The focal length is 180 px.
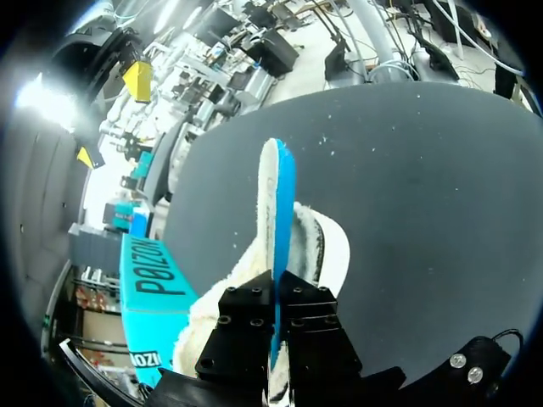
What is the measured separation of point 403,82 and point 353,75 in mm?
813

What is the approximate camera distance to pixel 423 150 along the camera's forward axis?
0.123m

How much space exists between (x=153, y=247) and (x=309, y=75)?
185.3 cm

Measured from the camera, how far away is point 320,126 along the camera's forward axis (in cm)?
21.5

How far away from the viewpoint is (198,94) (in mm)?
2928

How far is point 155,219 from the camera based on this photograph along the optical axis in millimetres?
1081

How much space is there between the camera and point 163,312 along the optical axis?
0.694ft

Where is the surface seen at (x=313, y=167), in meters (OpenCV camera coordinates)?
(0.044, -0.049, 0.206)

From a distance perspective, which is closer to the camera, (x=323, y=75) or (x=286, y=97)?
(x=323, y=75)

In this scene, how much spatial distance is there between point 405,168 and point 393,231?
6.2cm

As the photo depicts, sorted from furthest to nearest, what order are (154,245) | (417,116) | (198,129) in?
(198,129), (154,245), (417,116)

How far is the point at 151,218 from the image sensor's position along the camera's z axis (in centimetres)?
106.3

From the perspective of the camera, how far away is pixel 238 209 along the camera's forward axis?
28.0 cm

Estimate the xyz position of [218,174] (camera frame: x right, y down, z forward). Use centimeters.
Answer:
(-12.2, -7.2, 36.1)

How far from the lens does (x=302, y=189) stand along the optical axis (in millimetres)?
209

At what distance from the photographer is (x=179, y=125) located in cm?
106.5

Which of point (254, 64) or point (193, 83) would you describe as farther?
point (193, 83)

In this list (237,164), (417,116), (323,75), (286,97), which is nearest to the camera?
(417,116)

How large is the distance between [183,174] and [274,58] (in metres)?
1.822

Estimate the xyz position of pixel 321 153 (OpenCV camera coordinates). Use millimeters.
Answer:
(54, -66, 203)

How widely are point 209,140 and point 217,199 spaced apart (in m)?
0.238

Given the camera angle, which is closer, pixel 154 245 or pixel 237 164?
pixel 237 164

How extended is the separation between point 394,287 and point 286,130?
0.249m
